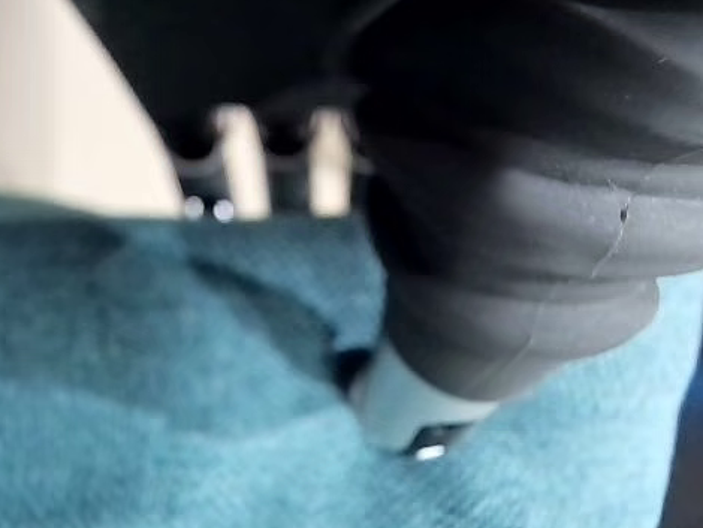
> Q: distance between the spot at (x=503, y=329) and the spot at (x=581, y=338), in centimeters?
1.2 centimeters.
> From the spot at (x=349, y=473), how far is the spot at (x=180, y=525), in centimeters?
3.7 centimeters.
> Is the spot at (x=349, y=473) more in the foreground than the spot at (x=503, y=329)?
Nope.
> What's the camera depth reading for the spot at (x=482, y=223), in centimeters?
6.2 centimeters.
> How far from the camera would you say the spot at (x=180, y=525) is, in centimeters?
9.3 centimeters.
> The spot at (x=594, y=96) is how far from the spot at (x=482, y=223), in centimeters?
1.8 centimeters.
